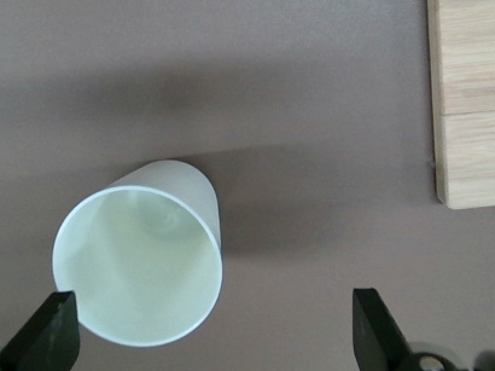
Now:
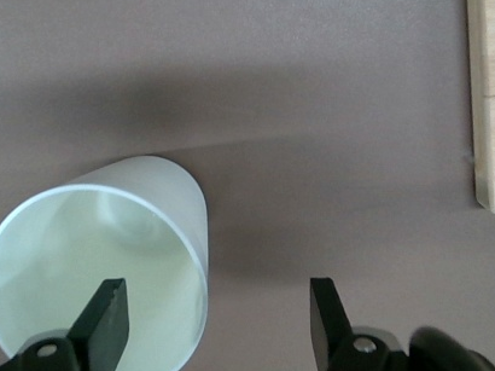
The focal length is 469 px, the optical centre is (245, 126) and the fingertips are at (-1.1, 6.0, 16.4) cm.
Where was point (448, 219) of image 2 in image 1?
[414, 212]
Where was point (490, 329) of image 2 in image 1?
[446, 302]
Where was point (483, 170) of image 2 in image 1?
[441, 173]
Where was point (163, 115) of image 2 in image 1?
[181, 110]
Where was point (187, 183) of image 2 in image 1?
[203, 182]
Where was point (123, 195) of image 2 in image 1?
[156, 192]
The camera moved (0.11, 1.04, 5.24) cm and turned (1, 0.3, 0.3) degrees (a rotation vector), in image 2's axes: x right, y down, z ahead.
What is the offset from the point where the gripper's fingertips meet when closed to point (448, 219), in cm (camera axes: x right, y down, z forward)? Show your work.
Same point in image 1: (414, 212)
Lens distortion: small
Corrected for the turn = (414, 212) rotated by (-1, -0.3, -0.3) degrees = (412, 219)
Shift in x = 412 − 448 = -36 px
Pixels from centre = 412 − 245 = 167 px
Depth = (focal length × move right − pixels from centre × move ahead) ÷ shift = (469 × 0.11 − 167 × 5.24) ÷ (-36) = (51.59 − 875.08) ÷ (-36) = -823.49 ÷ (-36) = 22.9 cm
Right of the camera = (x − centre x) × depth ÷ focal length = (448 − 245) × 22.9 ÷ 469 = 9.9 cm
Down from the camera = (y − centre y) × depth ÷ focal length = (219 − 126) × 22.9 ÷ 469 = 4.5 cm
From the fingertips = (right, down, depth) − fingertips = (9.9, 4.5, 22.9) − (-1.1, 6.0, 16.4) = (11.0, -1.5, 6.5) cm
Between the fingers? no
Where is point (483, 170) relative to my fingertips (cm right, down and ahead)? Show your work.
Same point in image 1: (441, 173)
Lens distortion: small
Corrected for the turn = (441, 173) rotated by (-1, -0.3, -0.3) degrees = (439, 180)
Shift in x = 439 − 483 = -44 px
Pixels from centre = 439 − 245 = 194 px
Depth = (focal length × move right − pixels from centre × move ahead) ÷ shift = (469 × 0.11 − 194 × 5.24) ÷ (-44) = (51.59 − 1016.56) ÷ (-44) = -964.97 ÷ (-44) = 21.9 cm
Right of the camera = (x − centre x) × depth ÷ focal length = (483 − 245) × 21.9 ÷ 469 = 11.1 cm
Down from the camera = (y − centre y) × depth ÷ focal length = (170 − 126) × 21.9 ÷ 469 = 2.1 cm
From the fingertips = (right, down, depth) − fingertips = (11.1, 2.1, 21.9) − (-1.1, 6.0, 16.4) = (12.2, -3.9, 5.5) cm
Between the fingers? no
